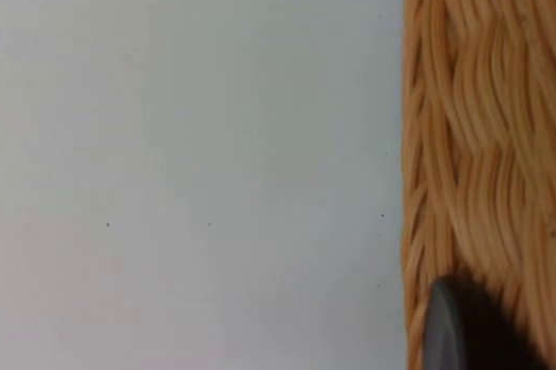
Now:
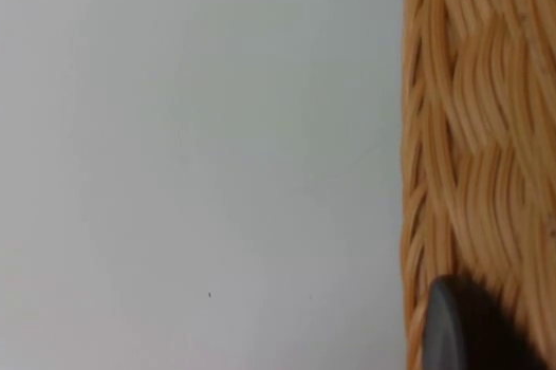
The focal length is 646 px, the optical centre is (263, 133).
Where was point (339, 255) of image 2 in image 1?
[238, 187]
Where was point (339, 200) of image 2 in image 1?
[236, 135]
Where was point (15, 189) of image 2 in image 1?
out of view
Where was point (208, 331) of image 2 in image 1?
[109, 264]
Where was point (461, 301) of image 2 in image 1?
on the gripper
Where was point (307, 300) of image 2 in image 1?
[207, 231]
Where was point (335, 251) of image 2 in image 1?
[233, 183]
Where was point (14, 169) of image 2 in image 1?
out of view
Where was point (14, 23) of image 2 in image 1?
out of view
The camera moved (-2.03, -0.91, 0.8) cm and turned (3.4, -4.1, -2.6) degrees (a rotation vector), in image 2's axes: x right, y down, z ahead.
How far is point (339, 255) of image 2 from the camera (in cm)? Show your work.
Match in image 1: (238, 187)
Lens distortion: small
Without the rotation = (238, 187) rotated by (-3.4, 4.1, 2.6) degrees = (281, 226)
Parallax in x = 281 - 339 = -58 px
Pixels from centre = 281 - 263 = 18 px
Depth = (focal length * move right - pixels from centre * move ahead) / parallax = (646 * (-2.03) - 18 * 0.8) / (-58) = (-1311.38 - 14.4) / (-58) = -1325.78 / (-58) = 22.9 cm
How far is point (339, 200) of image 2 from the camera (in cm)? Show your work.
Match in image 1: (236, 135)
Lens distortion: small
Without the rotation = (236, 135) rotated by (-3.4, 4.1, 2.6) degrees = (281, 173)
Parallax in x = 281 - 339 = -58 px
Pixels from centre = 281 - 263 = 18 px
Depth = (focal length * move right - pixels from centre * move ahead) / parallax = (646 * (-2.03) - 18 * 0.8) / (-58) = (-1311.38 - 14.4) / (-58) = -1325.78 / (-58) = 22.9 cm
